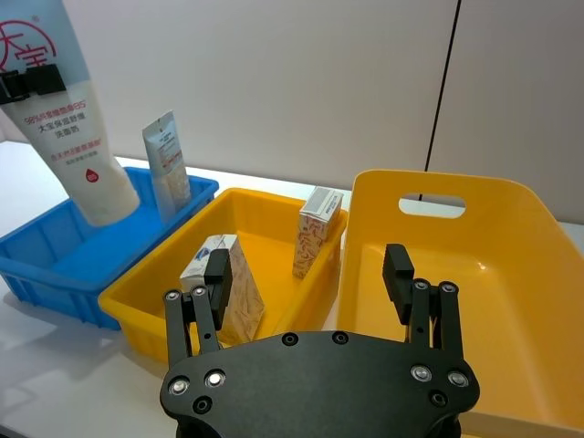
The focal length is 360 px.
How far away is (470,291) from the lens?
429 mm

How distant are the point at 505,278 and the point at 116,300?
1.417 feet

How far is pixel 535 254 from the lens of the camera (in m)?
0.37

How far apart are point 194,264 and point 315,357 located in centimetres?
22.7

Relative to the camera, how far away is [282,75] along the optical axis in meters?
0.58

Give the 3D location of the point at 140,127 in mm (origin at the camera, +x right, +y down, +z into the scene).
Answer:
(-308, -187, 726)

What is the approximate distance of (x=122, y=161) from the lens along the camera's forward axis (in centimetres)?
76.8

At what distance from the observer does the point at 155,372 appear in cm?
34.5

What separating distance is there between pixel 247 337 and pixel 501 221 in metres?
0.33

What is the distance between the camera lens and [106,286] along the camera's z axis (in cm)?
34.4

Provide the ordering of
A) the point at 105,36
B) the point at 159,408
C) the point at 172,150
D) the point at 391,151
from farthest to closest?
the point at 105,36, the point at 391,151, the point at 172,150, the point at 159,408

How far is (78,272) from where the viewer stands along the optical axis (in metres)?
0.46

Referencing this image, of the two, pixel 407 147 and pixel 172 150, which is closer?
pixel 172 150

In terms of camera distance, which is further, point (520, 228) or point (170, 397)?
point (520, 228)

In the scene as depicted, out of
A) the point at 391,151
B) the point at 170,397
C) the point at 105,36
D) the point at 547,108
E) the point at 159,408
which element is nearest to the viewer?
the point at 170,397

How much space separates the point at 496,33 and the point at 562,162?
0.705ft

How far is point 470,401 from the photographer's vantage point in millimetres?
99

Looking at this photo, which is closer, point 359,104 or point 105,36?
point 359,104

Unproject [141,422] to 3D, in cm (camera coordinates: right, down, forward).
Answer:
(-12.9, 17.5, 30.5)

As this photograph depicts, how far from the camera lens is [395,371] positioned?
0.11m

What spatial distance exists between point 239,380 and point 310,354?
0.077 ft

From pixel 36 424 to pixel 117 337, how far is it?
9.7 cm

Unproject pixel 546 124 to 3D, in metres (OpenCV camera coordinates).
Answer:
(0.359, -0.134, 0.502)
